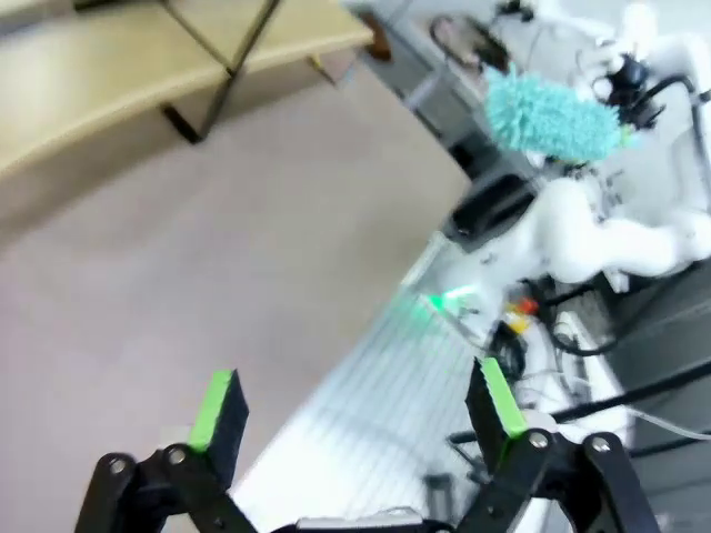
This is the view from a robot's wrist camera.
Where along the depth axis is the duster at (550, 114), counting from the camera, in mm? 468 millimeters
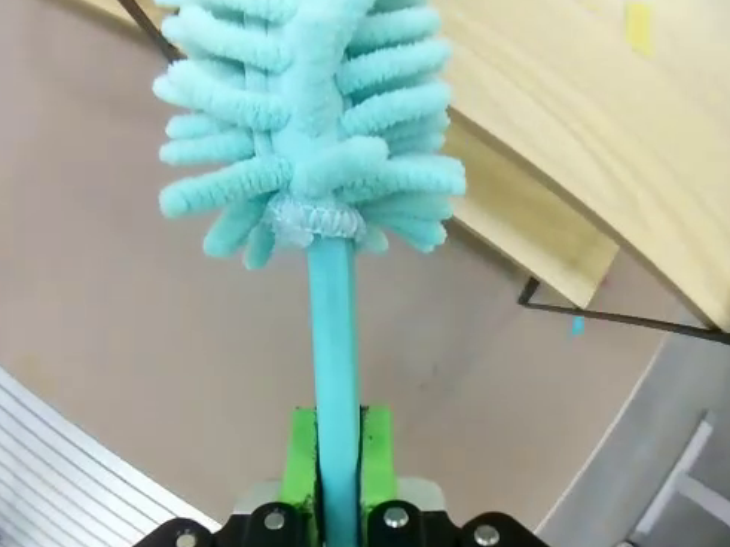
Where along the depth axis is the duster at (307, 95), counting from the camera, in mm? 100 millimeters
